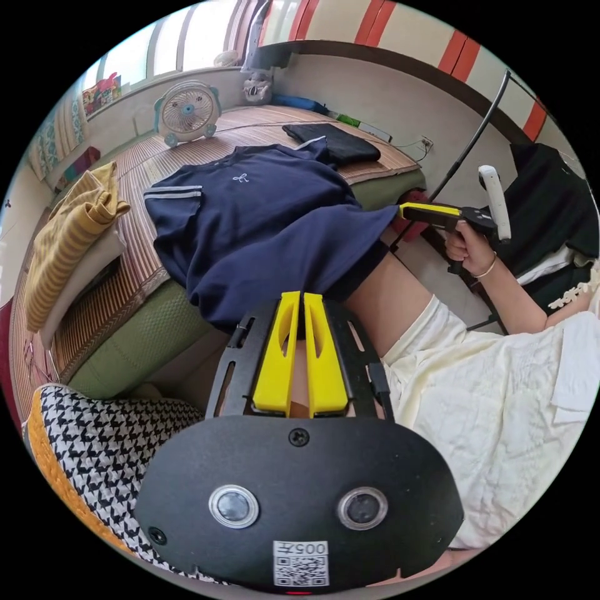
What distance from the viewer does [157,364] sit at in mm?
250

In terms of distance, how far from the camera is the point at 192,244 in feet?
0.868

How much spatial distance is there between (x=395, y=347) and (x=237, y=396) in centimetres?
25.1

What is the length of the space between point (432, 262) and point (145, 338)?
1627mm

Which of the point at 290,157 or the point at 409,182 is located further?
the point at 409,182

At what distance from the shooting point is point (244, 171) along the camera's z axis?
1.236 ft

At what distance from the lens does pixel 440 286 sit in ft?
3.454

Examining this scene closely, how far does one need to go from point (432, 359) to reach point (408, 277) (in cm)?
14.6

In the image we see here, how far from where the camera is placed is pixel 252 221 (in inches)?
12.31

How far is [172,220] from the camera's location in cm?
26.1

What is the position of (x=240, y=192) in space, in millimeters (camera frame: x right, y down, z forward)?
(-138, -252, 340)

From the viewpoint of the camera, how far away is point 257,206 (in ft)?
1.079

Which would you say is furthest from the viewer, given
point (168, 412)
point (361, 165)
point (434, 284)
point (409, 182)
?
point (434, 284)

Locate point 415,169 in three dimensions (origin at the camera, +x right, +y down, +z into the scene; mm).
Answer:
(640, -743, 683)

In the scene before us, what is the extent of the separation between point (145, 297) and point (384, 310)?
38.7 centimetres

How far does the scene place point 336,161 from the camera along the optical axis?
0.431 metres

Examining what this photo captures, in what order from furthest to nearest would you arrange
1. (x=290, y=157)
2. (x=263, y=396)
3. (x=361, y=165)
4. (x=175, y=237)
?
(x=361, y=165) → (x=290, y=157) → (x=175, y=237) → (x=263, y=396)

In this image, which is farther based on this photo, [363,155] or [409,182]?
[409,182]

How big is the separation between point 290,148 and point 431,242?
1347 mm

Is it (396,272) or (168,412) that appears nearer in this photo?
(396,272)

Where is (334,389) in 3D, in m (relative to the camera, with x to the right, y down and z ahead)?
(0.014, 0.036, 0.068)

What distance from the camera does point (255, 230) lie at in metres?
0.310

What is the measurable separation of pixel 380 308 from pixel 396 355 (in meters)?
0.079
